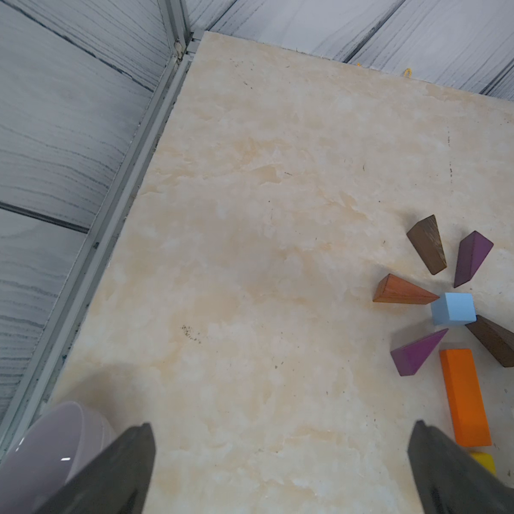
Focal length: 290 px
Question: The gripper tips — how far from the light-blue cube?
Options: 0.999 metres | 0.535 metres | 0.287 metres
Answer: 0.287 metres

